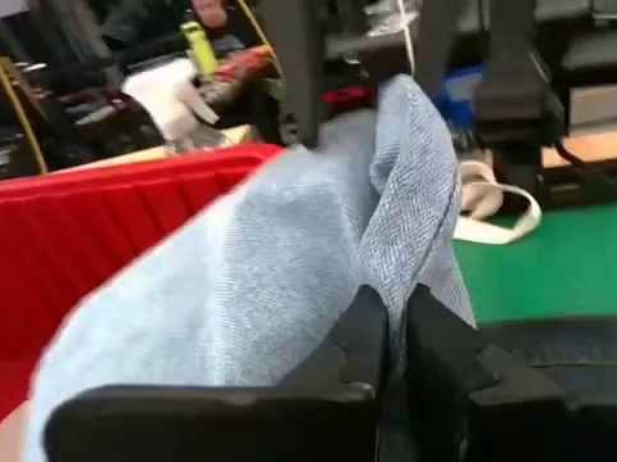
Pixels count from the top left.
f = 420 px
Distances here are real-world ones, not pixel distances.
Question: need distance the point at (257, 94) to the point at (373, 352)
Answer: 2.111 m

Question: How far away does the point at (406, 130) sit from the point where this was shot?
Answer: 0.115 m

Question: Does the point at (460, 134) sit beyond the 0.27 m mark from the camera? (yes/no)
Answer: Yes

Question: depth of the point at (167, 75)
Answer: 0.358 m

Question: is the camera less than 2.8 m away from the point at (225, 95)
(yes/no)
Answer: Yes

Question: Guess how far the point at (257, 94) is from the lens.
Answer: 2.050 m

